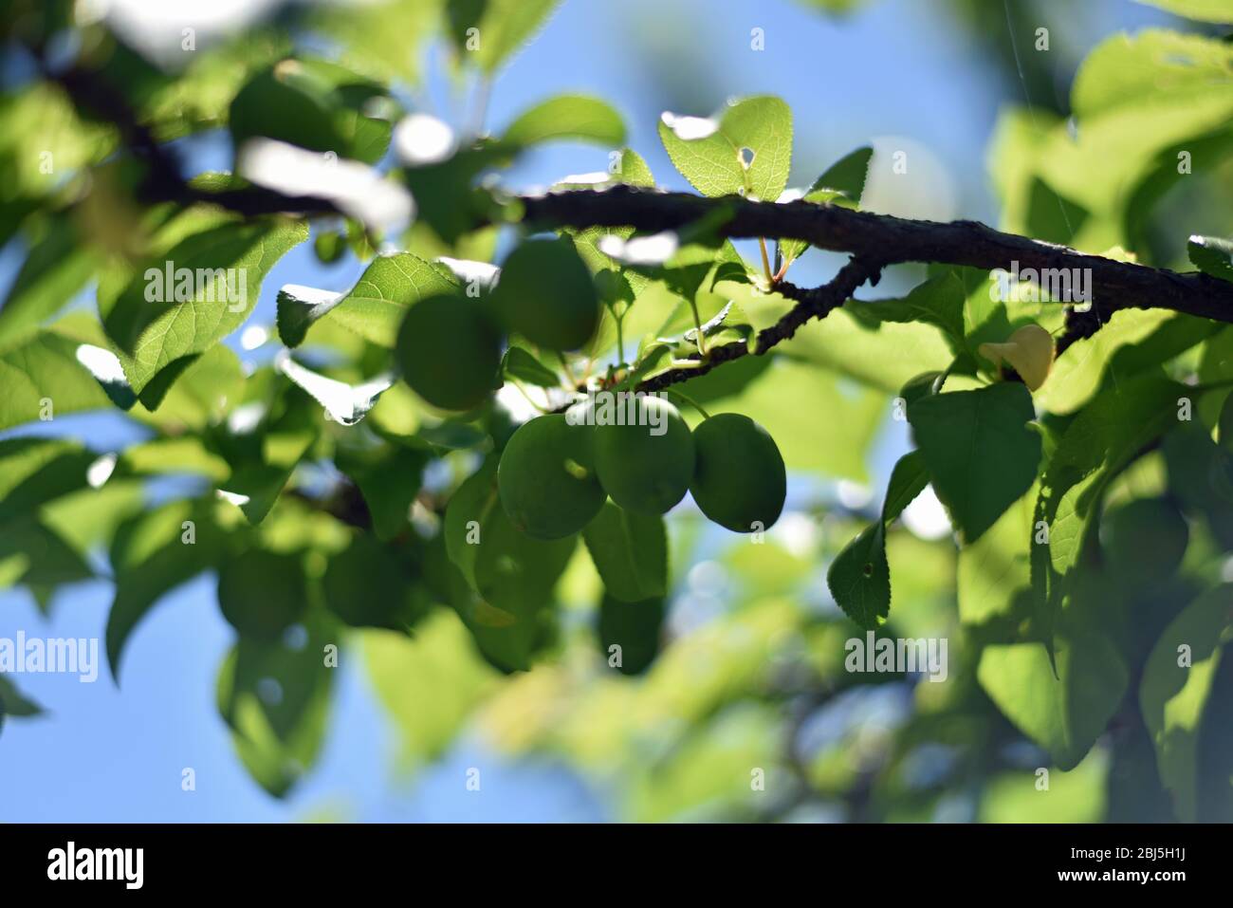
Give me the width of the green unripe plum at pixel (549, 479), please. 2.3 centimeters
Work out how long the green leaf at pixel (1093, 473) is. 6.7 centimeters
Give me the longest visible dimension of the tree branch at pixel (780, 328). 6.2 centimeters
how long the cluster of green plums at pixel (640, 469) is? 6.6 centimeters
